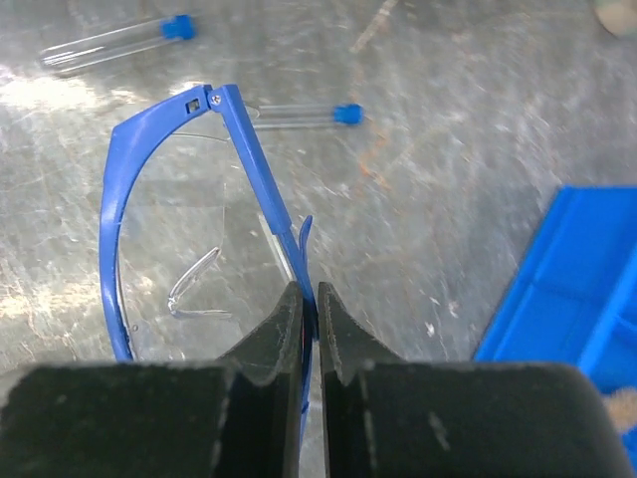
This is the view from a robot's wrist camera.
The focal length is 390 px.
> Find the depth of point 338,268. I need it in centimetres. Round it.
28 cm
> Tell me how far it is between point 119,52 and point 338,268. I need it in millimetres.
191 mm
